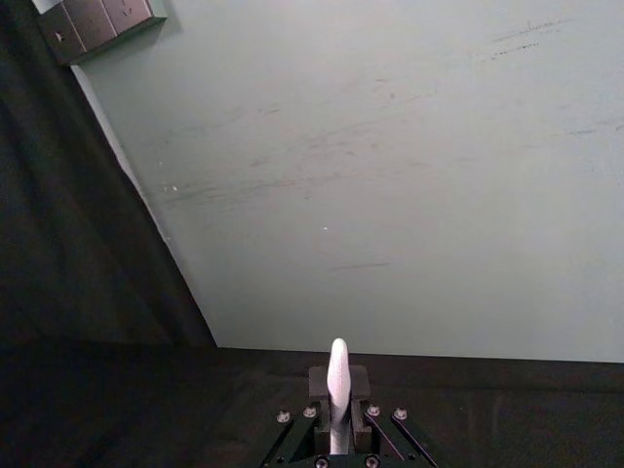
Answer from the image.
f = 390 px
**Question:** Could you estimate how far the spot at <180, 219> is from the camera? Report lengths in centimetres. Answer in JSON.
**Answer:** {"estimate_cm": 88.4}

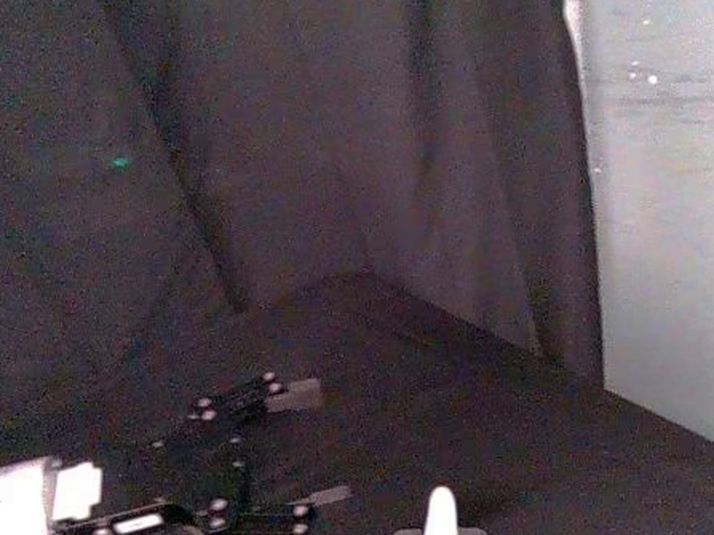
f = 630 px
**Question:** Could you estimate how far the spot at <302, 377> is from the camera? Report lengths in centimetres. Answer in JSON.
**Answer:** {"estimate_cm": 64.0}

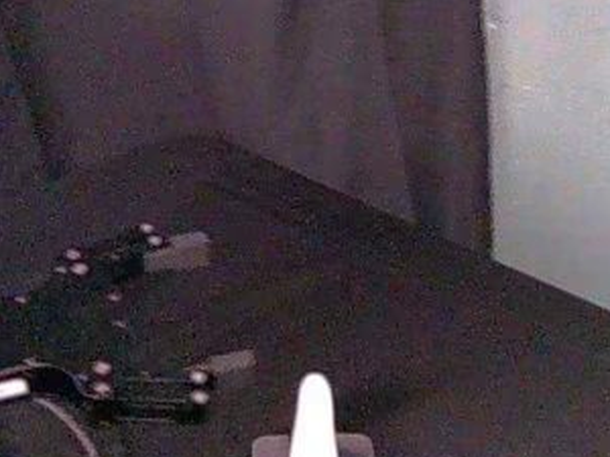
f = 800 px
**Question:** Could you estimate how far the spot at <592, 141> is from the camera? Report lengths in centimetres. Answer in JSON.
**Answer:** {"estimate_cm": 84.9}

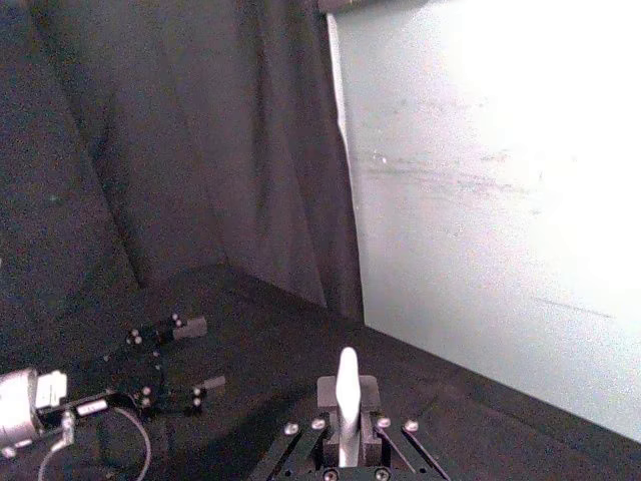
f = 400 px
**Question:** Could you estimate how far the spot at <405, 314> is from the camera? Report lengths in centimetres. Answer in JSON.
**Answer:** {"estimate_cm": 93.8}

